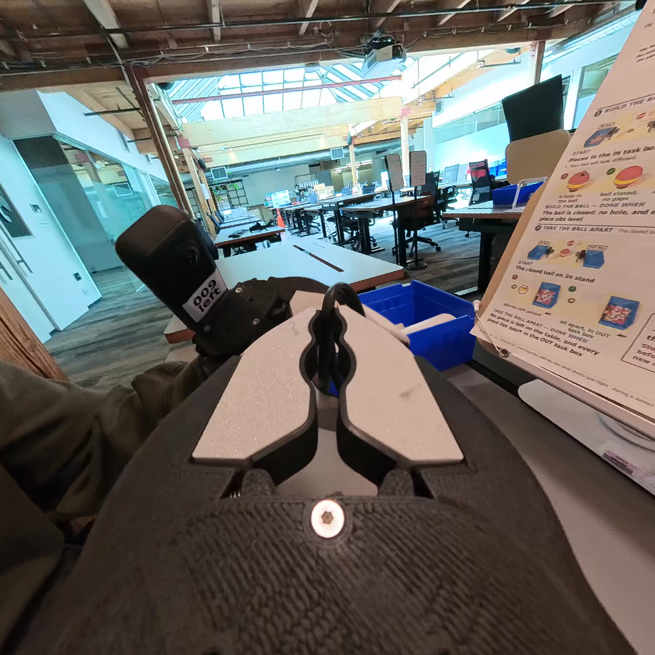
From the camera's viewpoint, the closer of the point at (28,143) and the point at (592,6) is the point at (28,143).
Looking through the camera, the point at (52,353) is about 2.99 m away.
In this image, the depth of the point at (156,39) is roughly 3.79 m.
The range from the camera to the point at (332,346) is 0.13 m.
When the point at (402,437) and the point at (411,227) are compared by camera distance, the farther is the point at (411,227).
